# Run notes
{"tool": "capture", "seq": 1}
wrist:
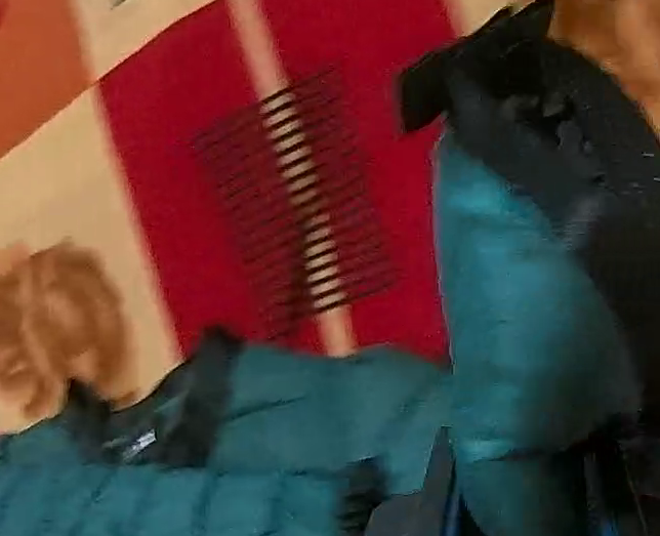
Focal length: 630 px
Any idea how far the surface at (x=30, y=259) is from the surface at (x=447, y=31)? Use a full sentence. Between the surface at (x=30, y=259) and the surface at (x=447, y=31), the distance is 360 millimeters.
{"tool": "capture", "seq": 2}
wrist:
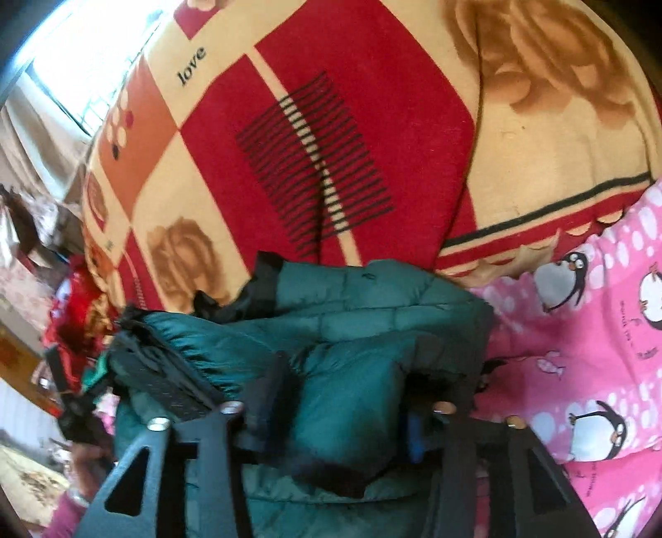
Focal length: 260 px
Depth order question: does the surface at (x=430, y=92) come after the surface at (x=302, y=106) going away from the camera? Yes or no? No
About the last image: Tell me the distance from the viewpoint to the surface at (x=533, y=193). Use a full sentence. Looking through the camera, the surface at (x=533, y=193) is about 134 millimeters away.
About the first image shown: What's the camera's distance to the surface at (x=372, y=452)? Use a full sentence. From the lens, the surface at (x=372, y=452) is about 314 millimeters away.
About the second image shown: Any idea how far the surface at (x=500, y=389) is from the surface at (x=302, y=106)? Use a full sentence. The direct distance between the surface at (x=500, y=389) and the surface at (x=302, y=106) works out to 265 millimeters.
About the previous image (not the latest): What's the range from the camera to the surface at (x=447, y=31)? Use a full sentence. By my estimate, the surface at (x=447, y=31) is 331 millimeters from the camera.
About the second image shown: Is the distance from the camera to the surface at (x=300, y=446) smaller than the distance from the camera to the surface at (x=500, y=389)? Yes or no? Yes
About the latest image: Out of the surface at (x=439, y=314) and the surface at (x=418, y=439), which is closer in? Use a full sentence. Of the two, the surface at (x=439, y=314) and the surface at (x=418, y=439), the one nearest the camera is the surface at (x=418, y=439).
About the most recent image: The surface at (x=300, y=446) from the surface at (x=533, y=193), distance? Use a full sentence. The vector from the surface at (x=300, y=446) to the surface at (x=533, y=193) has a length of 212 millimeters.
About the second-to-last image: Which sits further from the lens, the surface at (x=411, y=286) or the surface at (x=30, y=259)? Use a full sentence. Of the surface at (x=30, y=259) and the surface at (x=411, y=286), the one with the larger depth is the surface at (x=30, y=259).
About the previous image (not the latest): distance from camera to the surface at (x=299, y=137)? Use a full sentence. In camera coordinates, the surface at (x=299, y=137) has a depth of 373 millimeters.
